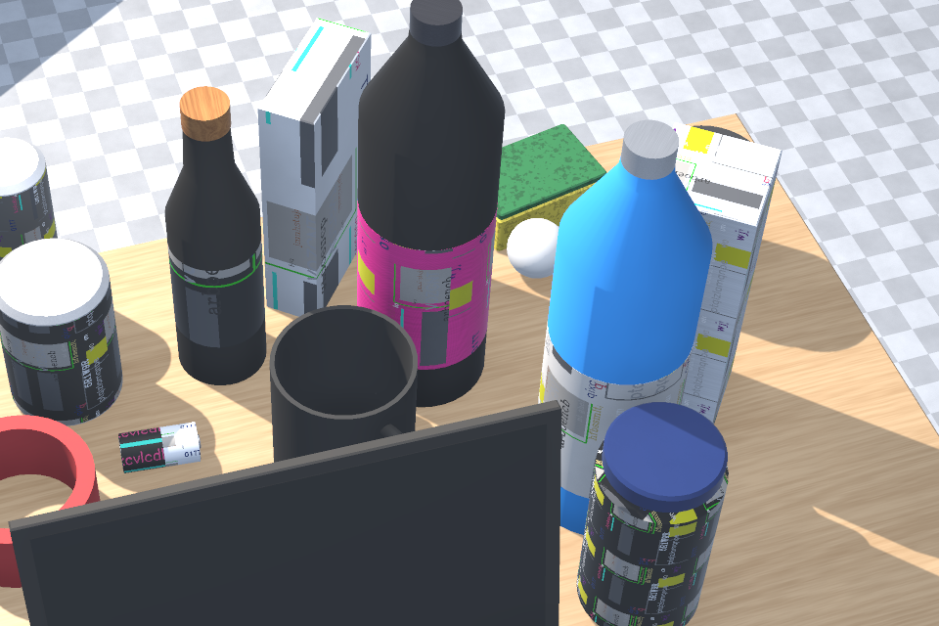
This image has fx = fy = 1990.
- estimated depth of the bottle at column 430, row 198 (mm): 1187
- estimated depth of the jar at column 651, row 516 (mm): 1127
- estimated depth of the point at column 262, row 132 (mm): 1262
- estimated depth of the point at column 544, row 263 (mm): 1393
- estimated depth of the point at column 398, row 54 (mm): 1158
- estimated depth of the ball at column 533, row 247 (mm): 1389
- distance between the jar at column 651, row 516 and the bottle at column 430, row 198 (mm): 231
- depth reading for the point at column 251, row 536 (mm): 1082
